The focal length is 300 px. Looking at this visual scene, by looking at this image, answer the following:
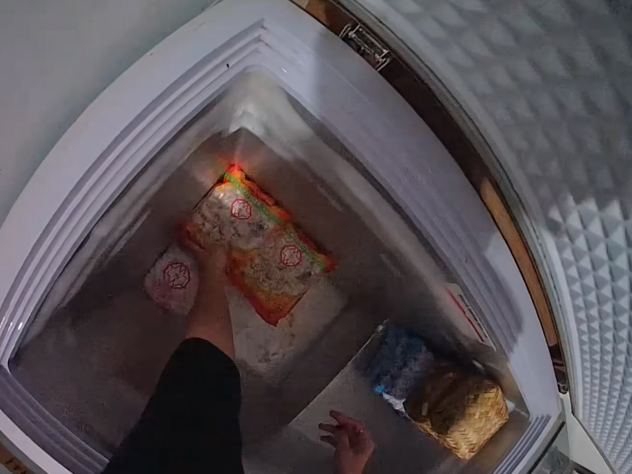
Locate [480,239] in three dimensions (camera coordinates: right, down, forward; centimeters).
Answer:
(17.4, -0.2, 27.8)

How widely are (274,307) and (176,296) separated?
0.931 ft

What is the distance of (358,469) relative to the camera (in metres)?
0.350

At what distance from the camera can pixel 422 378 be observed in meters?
0.568

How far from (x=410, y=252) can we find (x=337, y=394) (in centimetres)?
53.8

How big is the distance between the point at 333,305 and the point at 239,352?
0.345 meters

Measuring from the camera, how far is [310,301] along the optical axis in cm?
93.1

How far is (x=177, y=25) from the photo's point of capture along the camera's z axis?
0.179 meters

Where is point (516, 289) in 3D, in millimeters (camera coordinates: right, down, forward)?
(247, 55, 298)

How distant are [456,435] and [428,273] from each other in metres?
0.330

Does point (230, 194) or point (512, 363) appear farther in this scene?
point (230, 194)

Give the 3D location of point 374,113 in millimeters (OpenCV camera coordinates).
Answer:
(54, -109, 245)

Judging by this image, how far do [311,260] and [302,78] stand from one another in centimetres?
51.1

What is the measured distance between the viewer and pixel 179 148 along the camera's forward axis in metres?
0.272

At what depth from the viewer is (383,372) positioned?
2.163 feet

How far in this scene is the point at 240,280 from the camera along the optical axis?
2.233 ft

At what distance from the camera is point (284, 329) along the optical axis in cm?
92.0

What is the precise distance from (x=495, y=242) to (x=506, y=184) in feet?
0.283

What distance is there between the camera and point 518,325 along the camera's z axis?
1.037 ft
